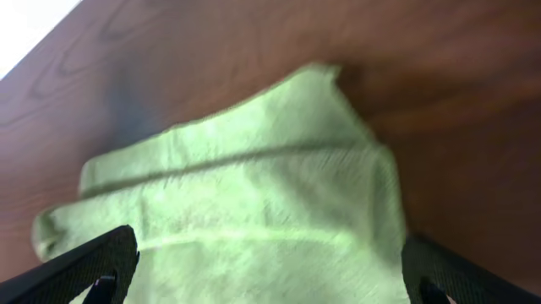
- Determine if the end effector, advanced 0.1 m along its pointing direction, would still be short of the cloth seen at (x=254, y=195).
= Nope
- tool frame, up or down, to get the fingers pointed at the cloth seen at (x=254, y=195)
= Down
